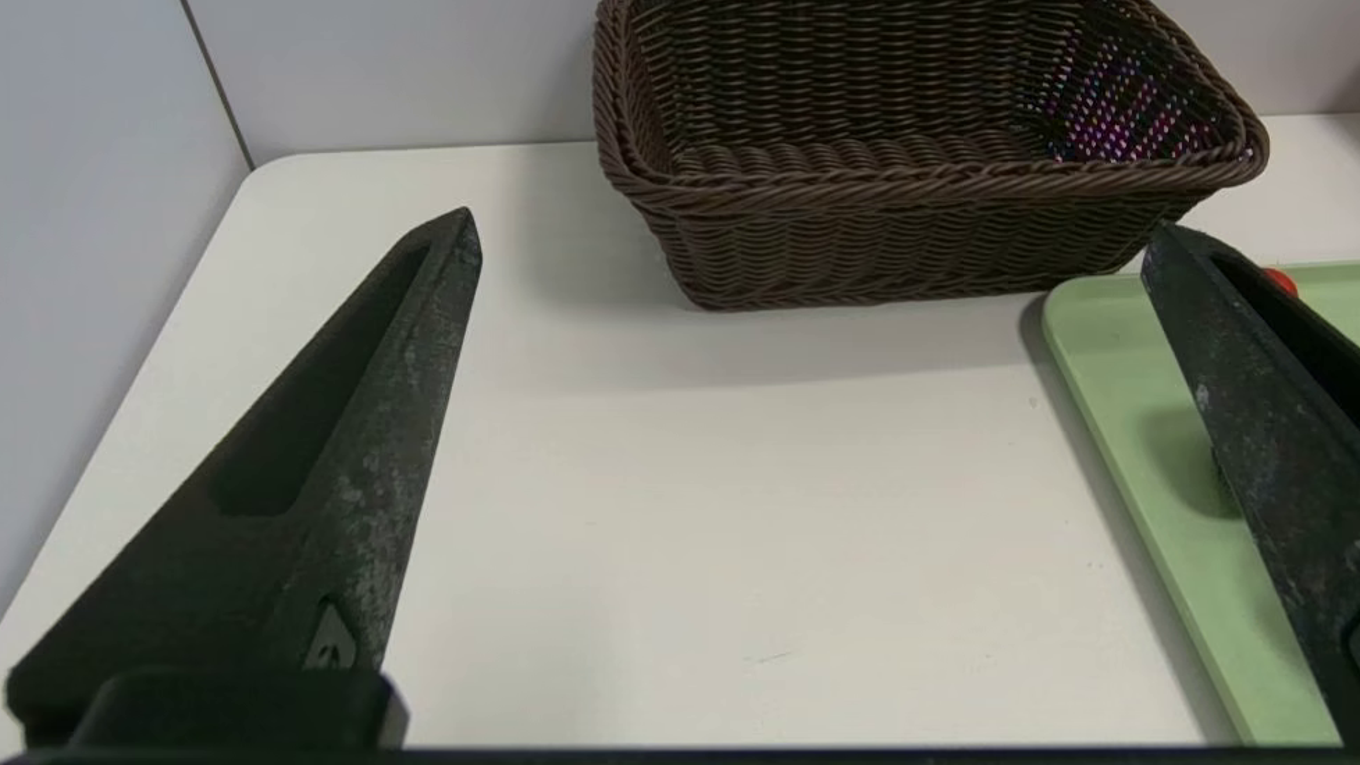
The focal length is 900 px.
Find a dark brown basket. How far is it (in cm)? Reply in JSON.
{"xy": [899, 134], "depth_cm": 54.9}
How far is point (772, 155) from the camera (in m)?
0.535
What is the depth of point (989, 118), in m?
0.553
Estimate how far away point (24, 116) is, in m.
0.354
